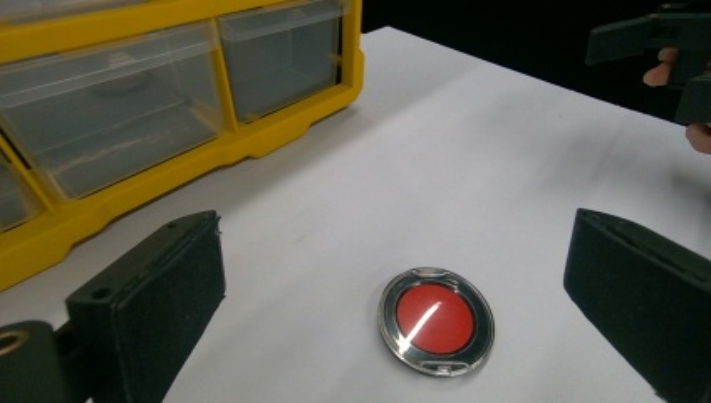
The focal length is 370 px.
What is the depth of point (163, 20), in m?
0.195
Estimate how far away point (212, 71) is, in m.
0.238
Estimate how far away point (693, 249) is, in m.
0.244
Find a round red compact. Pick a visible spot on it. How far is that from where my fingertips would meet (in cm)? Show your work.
Where the fingertips would meet: at (386, 225), depth ≈ 11.4 cm
Round red compact: at (435, 318), depth ≈ 19.3 cm
Ahead = object depth − fingertip depth = 19.3 − 11.4 = 7.9 cm
Right of the fingertips ≈ 3.3 cm
Down from the fingertips ≈ 5.4 cm
Total distance = √(ahead² + right² + down²) = √(7.9² + 3.3² + 5.4²) = 10.1 cm
